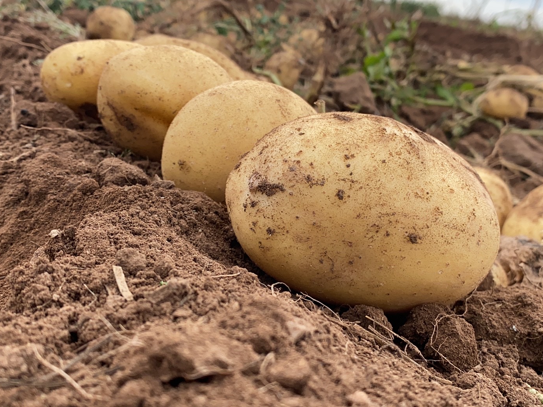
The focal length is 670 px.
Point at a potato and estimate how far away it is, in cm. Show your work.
Pixel: (363, 213)
Edge pixels: (228, 180), (498, 245)
Span in pixels = √((498 - 228)² + (245 - 180)²) = 278 px
Physical span ≈ 9.8 cm
Distance from the camera = focal length × physical span / span in pixels = 670 × 9.8 / 278 = 23.6 cm
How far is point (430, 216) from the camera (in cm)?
23.2
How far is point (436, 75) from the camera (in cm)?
63.8
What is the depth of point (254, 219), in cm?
24.2
